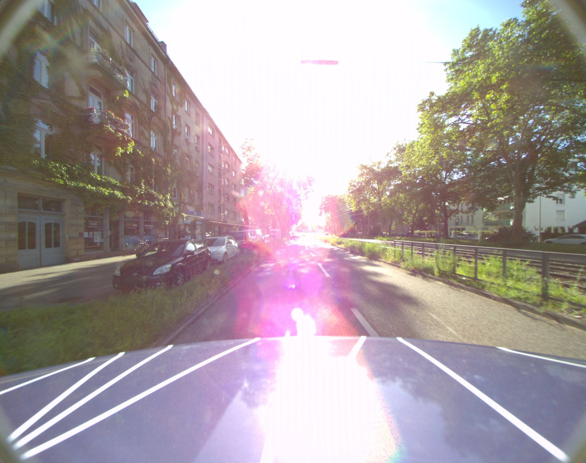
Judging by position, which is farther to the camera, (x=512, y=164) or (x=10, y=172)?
(x=512, y=164)

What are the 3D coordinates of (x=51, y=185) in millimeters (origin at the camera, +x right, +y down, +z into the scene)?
(-11691, -2341, 9927)

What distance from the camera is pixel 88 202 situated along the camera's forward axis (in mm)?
11790

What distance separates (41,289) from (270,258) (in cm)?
970

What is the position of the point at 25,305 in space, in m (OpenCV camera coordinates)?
(-7.16, 1.90, 5.49)

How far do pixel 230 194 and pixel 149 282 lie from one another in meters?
35.7

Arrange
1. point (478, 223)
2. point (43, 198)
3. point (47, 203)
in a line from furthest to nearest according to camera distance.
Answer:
point (478, 223), point (47, 203), point (43, 198)

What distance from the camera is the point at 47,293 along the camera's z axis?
6.40m

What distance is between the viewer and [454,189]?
1408 inches

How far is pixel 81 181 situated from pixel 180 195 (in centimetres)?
1034

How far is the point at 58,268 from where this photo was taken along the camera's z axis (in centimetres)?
1010

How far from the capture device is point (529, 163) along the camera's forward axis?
20547 millimetres

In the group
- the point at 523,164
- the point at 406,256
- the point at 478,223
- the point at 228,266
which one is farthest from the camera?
the point at 478,223

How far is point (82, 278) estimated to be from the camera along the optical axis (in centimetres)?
834

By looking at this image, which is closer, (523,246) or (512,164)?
(523,246)

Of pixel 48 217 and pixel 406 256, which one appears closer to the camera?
pixel 406 256

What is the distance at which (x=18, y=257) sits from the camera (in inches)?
355

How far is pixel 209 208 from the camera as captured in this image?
28.9 meters

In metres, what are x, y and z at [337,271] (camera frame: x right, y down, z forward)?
(1.92, 1.69, 9.19)

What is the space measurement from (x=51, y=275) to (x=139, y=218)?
824 cm

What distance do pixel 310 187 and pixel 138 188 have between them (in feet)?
93.8

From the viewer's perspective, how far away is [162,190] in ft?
61.4

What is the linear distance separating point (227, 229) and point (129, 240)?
2260 centimetres
